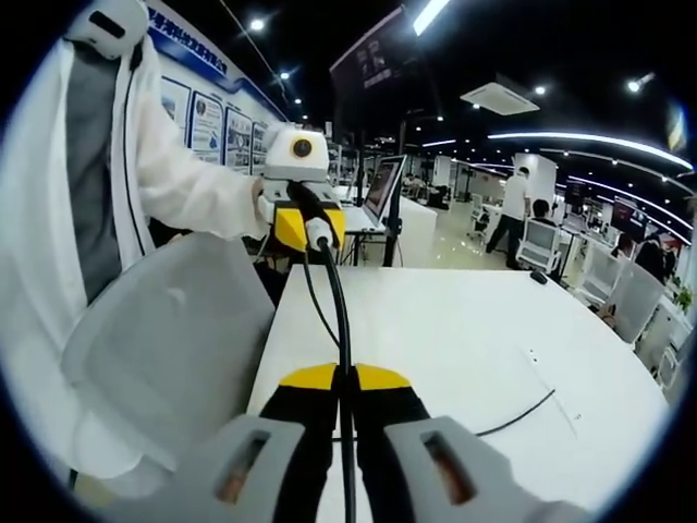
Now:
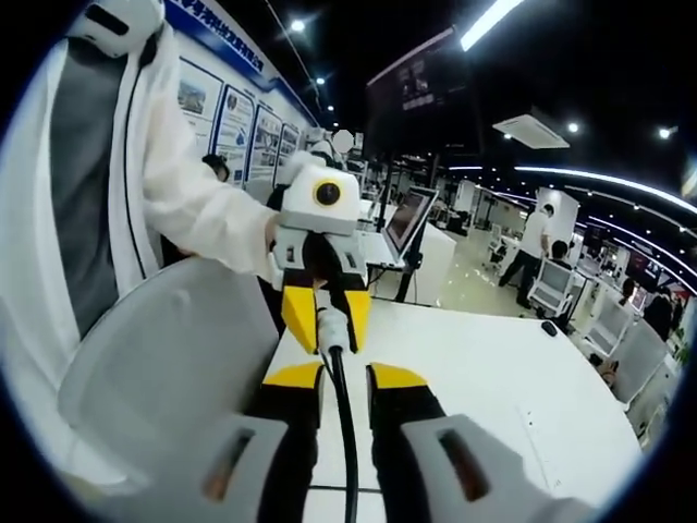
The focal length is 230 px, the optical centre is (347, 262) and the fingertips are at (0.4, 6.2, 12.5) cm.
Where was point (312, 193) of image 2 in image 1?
[289, 149]
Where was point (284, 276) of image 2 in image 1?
[275, 206]
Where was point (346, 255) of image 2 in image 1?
[322, 193]
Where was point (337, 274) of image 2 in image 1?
[316, 203]
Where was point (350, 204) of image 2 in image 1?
[321, 156]
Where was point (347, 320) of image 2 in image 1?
[329, 225]
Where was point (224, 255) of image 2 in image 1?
[216, 227]
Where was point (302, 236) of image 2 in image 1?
[284, 184]
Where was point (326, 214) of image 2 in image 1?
[302, 165]
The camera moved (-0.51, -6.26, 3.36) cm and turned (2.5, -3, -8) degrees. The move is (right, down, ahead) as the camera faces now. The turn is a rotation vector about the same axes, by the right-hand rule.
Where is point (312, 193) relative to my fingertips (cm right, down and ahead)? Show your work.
Match in image 1: (289, 149)
Lens distortion: too large to triangulate
Depth by eye: about 20.7 cm
Right of the camera: about -3.3 cm
Down from the camera: about -6.5 cm
From the fingertips = (right, down, depth) - fingertips = (-3.3, -6.5, 20.7) - (0.4, 6.2, 12.5) = (-3.7, -12.7, 8.2) cm
If I closed now, would that point be between the fingertips? no
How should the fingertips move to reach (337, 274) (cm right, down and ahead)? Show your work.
Match in image 1: (316, 203)
Lens distortion: small
With the camera's turn undone = (316, 203) rotated by (-2.5, 3, 8) degrees = (336, 211)
Shift in y = 211 - 274 = -63 px
Pixels from centre = 211 - 262 = -51 px
Depth = (focal length * move down - pixels from centre * move ahead) / shift = (230 * (-6.26) - (-51) * 3.36) / (-63) = (-1439.8 - (-171.36)) / (-63) = -1268.44 / (-63) = 20.1 cm
Right of the camera = (x - centre x) * depth / focal length = (337 - 347) * 20.1 / 230 = -0.9 cm
Down from the camera = (y - centre y) * depth / focal length = (274 - 262) * 20.1 / 230 = 1.0 cm
From the fingertips = (right, down, depth) - fingertips = (-0.9, 1.0, 20.1) - (0.4, 6.2, 12.5) = (-1.3, -5.2, 7.6) cm
If I closed now, would that point be between the fingertips? no
